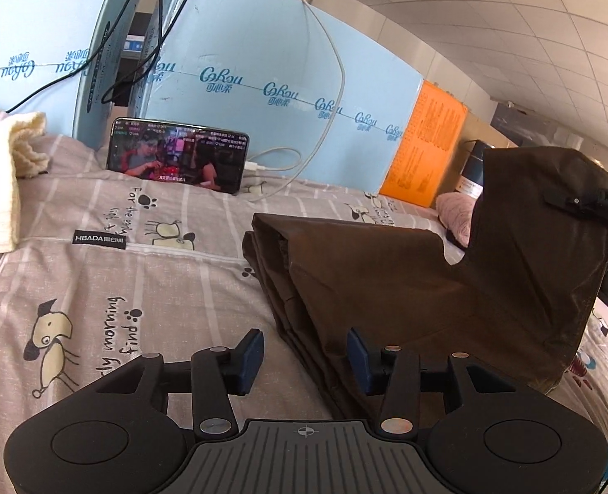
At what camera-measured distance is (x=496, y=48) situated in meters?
2.80

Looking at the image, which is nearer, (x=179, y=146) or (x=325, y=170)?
(x=179, y=146)

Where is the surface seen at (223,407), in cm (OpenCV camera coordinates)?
(-2.0, 3.9, 6.6)

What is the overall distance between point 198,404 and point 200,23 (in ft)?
1.18

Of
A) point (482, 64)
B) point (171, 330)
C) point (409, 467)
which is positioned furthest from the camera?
point (482, 64)

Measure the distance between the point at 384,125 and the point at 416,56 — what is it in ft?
15.92

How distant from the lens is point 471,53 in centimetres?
347.8

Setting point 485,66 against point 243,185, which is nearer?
point 243,185

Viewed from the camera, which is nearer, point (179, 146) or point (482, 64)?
point (179, 146)

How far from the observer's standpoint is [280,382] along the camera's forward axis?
0.14m

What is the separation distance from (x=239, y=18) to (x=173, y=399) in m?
0.38

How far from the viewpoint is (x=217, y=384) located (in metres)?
0.08

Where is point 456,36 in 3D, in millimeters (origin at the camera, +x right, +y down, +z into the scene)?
(2071, -2928, 3132)

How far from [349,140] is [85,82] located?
40.0cm

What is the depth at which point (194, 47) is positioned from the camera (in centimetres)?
27.7

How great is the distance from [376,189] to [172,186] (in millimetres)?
413

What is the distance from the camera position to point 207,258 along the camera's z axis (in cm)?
22.8

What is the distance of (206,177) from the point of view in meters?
0.33

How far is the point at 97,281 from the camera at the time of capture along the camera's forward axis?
16.4 centimetres

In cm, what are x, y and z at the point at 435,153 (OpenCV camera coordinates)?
(30.9, -22.4, 66.0)

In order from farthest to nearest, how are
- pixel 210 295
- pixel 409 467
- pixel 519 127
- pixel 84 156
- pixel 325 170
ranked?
pixel 519 127 > pixel 325 170 > pixel 84 156 > pixel 210 295 > pixel 409 467

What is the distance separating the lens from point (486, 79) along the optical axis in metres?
4.16

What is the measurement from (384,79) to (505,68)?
4.61 m
